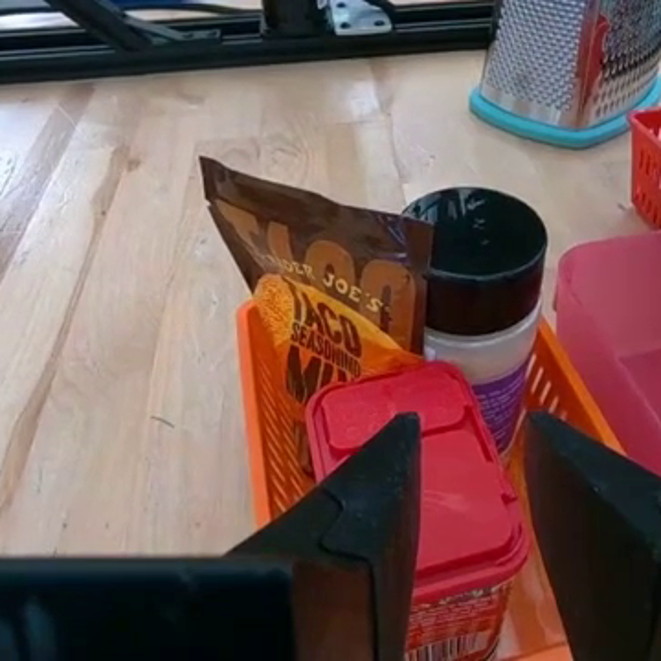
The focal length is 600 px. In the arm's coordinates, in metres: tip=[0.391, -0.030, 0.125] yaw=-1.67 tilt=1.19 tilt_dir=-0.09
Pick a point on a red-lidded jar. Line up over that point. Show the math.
Red-lidded jar: pixel (458, 487)
Spot straight below the gripper: (463, 546)
Gap right in the picture ~ 0.000 m
Gap up in the picture ~ 0.015 m
Picture right, in the arm's axes = (cos(yaw), sin(yaw)) = (cos(-1.67), sin(-1.67)) = (-0.099, -0.995)
Picture up, in the arm's axes = (-sin(yaw), cos(yaw)) = (0.995, -0.099)
Move = gap right * picture right + gap up * picture up = 0.000 * (-0.099, -0.995) + 0.015 * (0.995, -0.099) = (0.015, -0.001) m
New position = tip + move = (0.391, -0.030) + (0.015, -0.001) = (0.406, -0.031) m
Length of the move = sqrt(0.015**2 + (-0.001)**2) = 0.015 m
Lined up to begin with (within 0.02 m)? 0.015 < 0.02, so yes
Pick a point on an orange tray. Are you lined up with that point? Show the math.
Orange tray: pixel (259, 414)
Spot straight below the gripper: (463, 546)
Gap right in the picture ~ -0.063 m
Gap up in the picture ~ 0.060 m
Picture right, in the arm's axes = (cos(yaw), sin(yaw)) = (cos(-1.67), sin(-1.67)) = (-0.099, -0.995)
Picture up, in the arm's axes = (-sin(yaw), cos(yaw)) = (0.995, -0.099)
Move = gap right * picture right + gap up * picture up = -0.063 * (-0.099, -0.995) + 0.060 * (0.995, -0.099) = (0.066, 0.057) m
New position = tip + move = (0.391, -0.030) + (0.066, 0.057) = (0.457, 0.027) m
Length of the move = sqrt(0.066**2 + 0.057**2) = 0.087 m
Lined up (within 0.02 m)? 0.087 >= 0.02, so no
